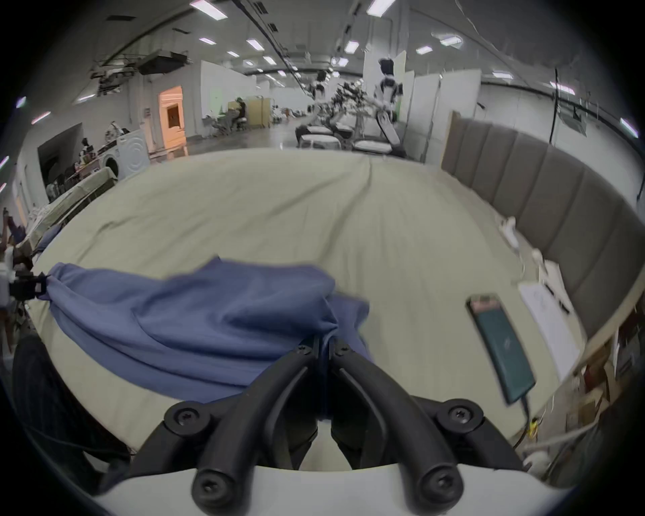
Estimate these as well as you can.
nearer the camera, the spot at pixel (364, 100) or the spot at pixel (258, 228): The spot at pixel (258, 228).
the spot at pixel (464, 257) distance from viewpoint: 29 centimeters.
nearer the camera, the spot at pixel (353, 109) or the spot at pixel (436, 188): The spot at pixel (436, 188).
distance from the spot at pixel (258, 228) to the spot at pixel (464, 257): 38 centimeters.
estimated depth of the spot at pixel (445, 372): 15 centimeters.
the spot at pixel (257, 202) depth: 39 centimeters.
